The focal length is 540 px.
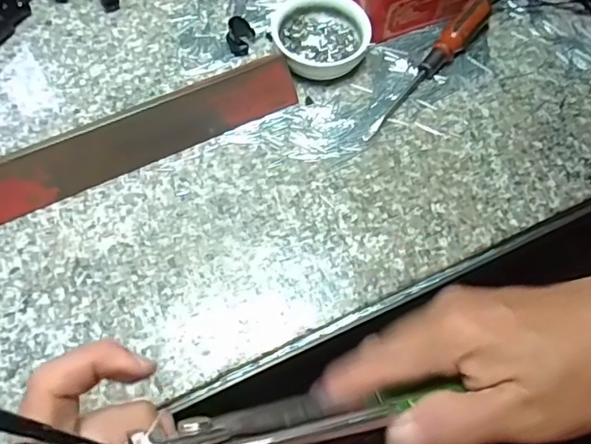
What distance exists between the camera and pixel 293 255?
343 mm

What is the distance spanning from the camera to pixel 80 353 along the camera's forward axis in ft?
0.672

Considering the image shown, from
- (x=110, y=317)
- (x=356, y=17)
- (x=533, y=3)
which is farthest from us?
(x=533, y=3)

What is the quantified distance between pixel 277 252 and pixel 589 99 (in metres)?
0.271

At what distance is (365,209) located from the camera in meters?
0.359

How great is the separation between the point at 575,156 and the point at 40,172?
0.364 m

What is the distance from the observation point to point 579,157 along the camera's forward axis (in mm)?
383

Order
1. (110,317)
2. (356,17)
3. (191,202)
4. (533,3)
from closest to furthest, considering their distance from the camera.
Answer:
(110,317) < (191,202) < (356,17) < (533,3)

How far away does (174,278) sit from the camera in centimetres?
33.4

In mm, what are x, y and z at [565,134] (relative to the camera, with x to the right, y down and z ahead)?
(200, -65, 393)

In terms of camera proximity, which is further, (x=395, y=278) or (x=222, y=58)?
(x=222, y=58)

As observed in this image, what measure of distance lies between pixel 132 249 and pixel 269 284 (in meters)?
0.089

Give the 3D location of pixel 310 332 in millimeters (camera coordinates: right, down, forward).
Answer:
(9, 65, 322)

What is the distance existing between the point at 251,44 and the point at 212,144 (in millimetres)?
96

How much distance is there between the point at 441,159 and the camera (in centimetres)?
38.0

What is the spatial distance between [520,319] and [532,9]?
1.116ft

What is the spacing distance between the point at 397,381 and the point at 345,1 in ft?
0.968

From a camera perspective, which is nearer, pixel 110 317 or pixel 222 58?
pixel 110 317

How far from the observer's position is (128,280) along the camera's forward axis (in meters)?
0.333

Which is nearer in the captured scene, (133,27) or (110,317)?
(110,317)

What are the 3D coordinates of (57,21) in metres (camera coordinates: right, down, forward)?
(-0.189, -0.159, 0.427)

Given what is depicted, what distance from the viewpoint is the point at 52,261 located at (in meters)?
0.337

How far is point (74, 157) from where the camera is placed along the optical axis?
1.138ft
